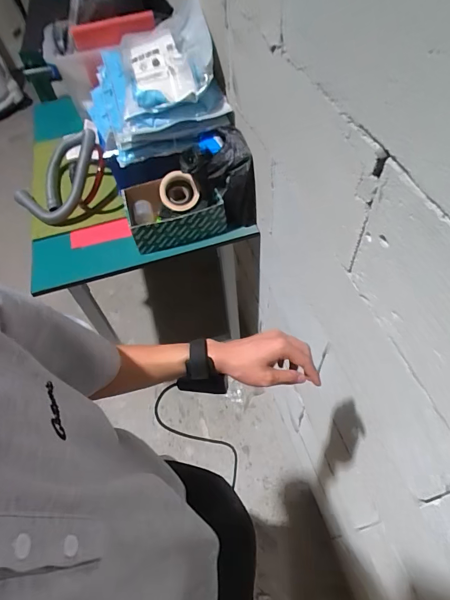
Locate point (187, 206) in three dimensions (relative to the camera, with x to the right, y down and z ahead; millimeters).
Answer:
(-104, -261, 1053)

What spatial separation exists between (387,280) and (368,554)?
2.378ft

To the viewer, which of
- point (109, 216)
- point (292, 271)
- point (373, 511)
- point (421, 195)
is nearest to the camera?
point (421, 195)

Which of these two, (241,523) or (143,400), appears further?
(143,400)

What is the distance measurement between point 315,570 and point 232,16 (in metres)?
1.50

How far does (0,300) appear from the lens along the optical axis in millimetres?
314

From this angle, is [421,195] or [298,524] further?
[298,524]

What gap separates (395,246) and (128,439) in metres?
0.44

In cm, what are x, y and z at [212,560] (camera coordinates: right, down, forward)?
(-1.3, 28.1, 40.6)

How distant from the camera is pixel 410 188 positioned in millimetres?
393

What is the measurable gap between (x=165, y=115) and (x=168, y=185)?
173 mm

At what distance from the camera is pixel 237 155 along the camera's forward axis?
912mm

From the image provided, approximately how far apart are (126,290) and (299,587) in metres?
1.39

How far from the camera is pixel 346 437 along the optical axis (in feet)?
2.63

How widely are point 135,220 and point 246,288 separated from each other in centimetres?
67.1

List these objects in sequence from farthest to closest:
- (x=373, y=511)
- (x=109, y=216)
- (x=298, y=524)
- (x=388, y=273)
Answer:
(x=298, y=524)
(x=109, y=216)
(x=373, y=511)
(x=388, y=273)

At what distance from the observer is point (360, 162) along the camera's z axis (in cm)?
46.5

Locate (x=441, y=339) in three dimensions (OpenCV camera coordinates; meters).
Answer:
(0.232, 0.042, 0.402)

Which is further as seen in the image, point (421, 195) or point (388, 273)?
point (388, 273)

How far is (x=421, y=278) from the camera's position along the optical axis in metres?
0.42

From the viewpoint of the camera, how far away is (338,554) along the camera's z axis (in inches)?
45.93

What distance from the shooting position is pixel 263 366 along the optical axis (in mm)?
488

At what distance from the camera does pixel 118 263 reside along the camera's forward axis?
1034 mm
